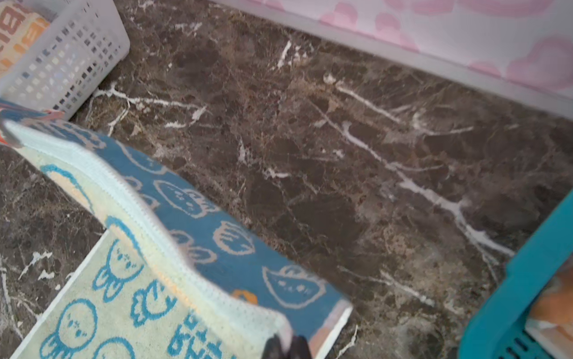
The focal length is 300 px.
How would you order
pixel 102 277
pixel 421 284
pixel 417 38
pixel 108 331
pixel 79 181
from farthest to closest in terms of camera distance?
pixel 417 38, pixel 102 277, pixel 108 331, pixel 421 284, pixel 79 181

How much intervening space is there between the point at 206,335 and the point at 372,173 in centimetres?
21.3

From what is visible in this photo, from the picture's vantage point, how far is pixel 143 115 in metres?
0.393

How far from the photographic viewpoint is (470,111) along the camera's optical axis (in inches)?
11.91

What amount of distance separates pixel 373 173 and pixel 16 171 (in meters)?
0.465

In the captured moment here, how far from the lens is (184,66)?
0.409 meters

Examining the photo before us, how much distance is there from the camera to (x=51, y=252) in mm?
344

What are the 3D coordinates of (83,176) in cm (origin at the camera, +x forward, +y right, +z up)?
(15.1, -10.3, 0.1)

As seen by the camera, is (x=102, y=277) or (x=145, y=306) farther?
(x=102, y=277)

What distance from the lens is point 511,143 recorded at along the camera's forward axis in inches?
11.12

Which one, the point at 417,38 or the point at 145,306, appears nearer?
the point at 145,306

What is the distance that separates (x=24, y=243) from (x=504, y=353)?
49.9 centimetres

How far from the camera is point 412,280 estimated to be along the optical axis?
0.846 feet

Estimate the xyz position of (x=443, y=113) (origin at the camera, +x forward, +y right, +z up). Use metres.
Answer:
(0.307, 0.160, 0.062)

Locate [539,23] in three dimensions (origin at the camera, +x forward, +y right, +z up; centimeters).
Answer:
(26.8, 22.4, 12.9)

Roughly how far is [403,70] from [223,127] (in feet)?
0.698

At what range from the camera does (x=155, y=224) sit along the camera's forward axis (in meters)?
0.117

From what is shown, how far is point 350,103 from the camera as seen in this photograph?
334 millimetres

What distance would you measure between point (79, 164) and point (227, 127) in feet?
0.720

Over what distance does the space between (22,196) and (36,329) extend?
0.166 metres

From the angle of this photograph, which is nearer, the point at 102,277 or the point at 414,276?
the point at 414,276

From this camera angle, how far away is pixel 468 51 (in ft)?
1.068

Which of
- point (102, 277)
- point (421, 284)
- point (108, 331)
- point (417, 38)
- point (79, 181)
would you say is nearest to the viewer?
point (79, 181)
